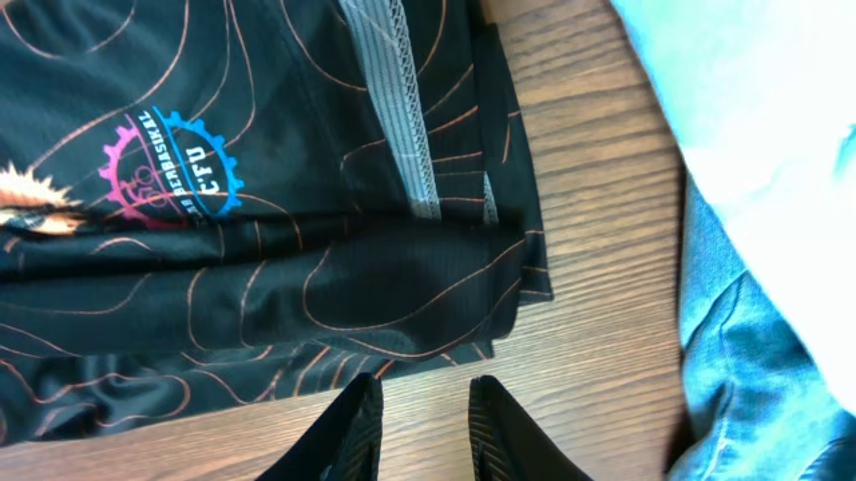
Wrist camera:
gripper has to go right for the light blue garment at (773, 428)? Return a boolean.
True
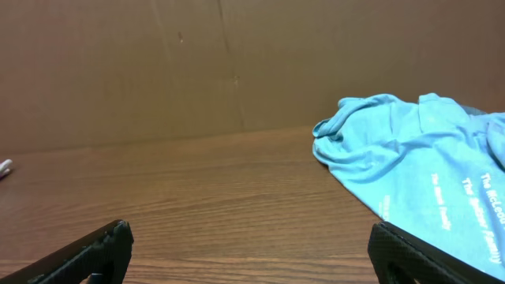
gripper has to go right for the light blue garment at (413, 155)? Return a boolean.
True
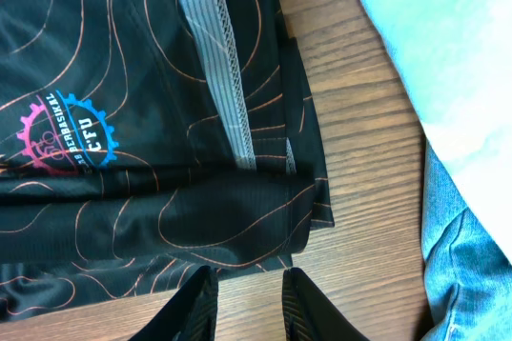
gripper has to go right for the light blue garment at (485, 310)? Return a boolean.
True
